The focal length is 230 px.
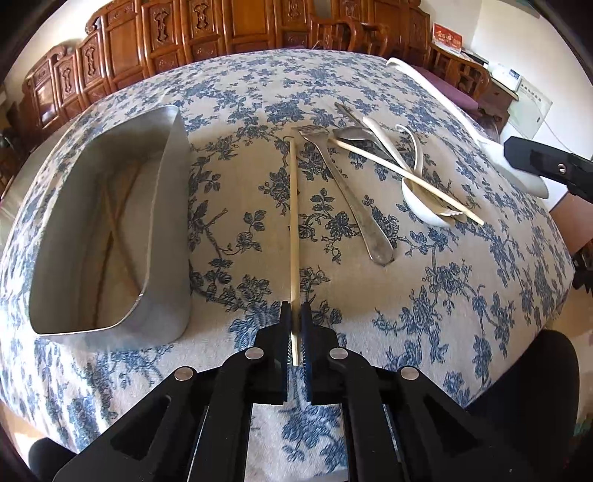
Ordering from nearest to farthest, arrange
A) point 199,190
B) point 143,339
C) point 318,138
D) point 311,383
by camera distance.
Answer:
point 311,383, point 143,339, point 199,190, point 318,138

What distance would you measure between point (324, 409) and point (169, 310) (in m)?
0.099

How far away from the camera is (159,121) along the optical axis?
0.173 meters

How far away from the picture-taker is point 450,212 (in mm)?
142

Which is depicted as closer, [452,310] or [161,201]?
[161,201]

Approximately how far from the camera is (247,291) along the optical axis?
138 millimetres

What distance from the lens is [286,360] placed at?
0.080m

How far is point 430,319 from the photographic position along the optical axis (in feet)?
0.430

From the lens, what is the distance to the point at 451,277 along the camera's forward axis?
146 millimetres

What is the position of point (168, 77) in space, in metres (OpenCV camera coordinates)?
(-0.325, -0.444, 0.380)

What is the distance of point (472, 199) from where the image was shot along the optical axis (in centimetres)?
19.1

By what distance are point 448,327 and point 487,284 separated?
0.066 meters

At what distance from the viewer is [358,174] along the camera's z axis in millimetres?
193

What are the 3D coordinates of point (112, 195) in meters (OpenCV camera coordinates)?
(-0.192, -0.059, 0.176)

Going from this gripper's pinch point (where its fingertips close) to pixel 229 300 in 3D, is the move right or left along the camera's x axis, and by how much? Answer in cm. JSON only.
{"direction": "left", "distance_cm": 4.1}

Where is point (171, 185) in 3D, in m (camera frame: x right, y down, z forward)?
(-0.084, -0.045, 0.132)

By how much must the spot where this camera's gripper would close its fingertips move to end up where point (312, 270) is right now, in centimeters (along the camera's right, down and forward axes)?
(1.1, -2.3, 1.6)

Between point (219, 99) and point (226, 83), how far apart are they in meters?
0.080

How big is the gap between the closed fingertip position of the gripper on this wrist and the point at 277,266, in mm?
33

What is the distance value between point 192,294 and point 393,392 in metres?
0.126

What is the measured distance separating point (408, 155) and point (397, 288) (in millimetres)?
160

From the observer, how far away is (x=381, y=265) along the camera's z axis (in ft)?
0.490

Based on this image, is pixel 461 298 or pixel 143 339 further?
pixel 461 298

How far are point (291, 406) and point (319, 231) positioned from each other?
0.116 metres

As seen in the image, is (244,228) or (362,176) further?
(362,176)

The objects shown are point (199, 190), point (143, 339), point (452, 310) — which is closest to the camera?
point (143, 339)

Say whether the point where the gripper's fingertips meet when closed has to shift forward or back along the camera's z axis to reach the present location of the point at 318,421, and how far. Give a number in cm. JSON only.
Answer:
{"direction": "back", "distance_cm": 2.9}
